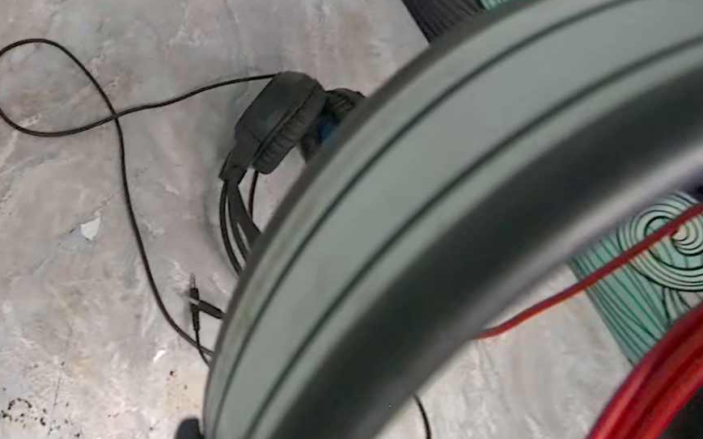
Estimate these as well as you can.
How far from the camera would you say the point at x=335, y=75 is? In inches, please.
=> About 27 inches from the camera.
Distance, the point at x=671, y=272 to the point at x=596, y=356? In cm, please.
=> It's about 14 centimetres.
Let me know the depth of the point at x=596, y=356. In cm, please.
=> It's roughly 73 centimetres from the lens.
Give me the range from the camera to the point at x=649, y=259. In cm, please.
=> Roughly 79 centimetres.
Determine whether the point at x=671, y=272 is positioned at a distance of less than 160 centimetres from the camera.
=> Yes
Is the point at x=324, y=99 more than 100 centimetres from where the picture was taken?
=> No
